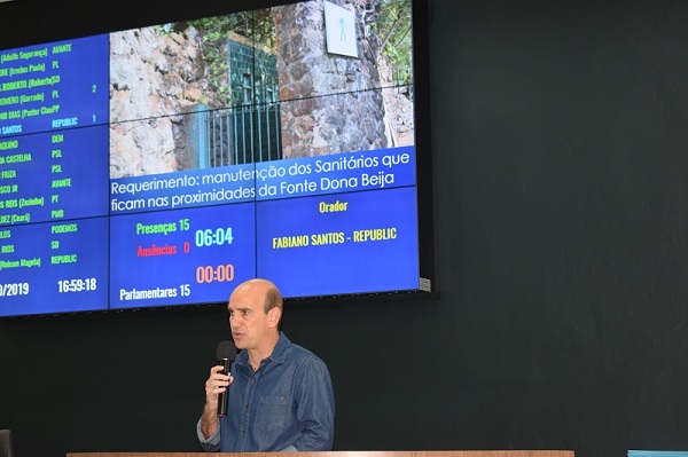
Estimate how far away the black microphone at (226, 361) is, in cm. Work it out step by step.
Edge pixels: (224, 340), (224, 416)
Physical size across the view: about 25.0 cm
Size in pixels = 416 - 340 = 76 px
Focal length: about 1430 px
Distance from the camera = focal length * physical size / size in pixels = 1430 * 25.0 / 76 = 470.4 cm
